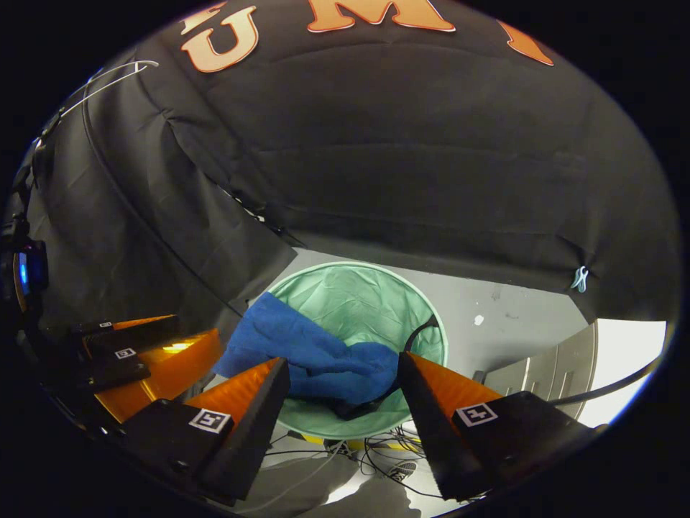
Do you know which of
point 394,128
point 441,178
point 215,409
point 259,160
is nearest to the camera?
point 215,409

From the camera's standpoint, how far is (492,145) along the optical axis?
0.463 m

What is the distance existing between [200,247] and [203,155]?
0.434 meters

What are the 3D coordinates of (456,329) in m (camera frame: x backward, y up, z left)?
(-0.873, -0.341, -0.488)

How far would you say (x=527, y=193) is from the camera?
53.0 centimetres

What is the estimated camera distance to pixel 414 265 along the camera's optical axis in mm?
1004

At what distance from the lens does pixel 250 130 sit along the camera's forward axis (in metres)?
0.604

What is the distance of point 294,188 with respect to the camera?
0.799 meters

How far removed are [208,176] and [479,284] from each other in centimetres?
132.5

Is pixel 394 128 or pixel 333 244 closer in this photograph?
pixel 394 128

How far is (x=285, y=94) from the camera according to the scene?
473 millimetres

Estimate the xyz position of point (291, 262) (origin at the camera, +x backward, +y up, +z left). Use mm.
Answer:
(-1052, -17, 250)

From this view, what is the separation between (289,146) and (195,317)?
0.960 meters

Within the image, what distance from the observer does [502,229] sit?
0.676 meters

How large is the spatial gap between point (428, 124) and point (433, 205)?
0.309 metres

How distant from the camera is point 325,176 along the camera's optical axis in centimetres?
72.0

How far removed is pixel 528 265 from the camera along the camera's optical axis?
2.498 feet

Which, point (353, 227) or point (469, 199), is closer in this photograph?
point (469, 199)

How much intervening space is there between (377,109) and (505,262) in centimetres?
80.8

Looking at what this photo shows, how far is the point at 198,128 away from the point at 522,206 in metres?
1.186

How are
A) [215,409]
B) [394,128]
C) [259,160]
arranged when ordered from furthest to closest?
[259,160] → [394,128] → [215,409]

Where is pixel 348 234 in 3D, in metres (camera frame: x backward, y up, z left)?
(-0.951, 0.114, -0.014)

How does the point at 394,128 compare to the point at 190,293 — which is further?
the point at 190,293
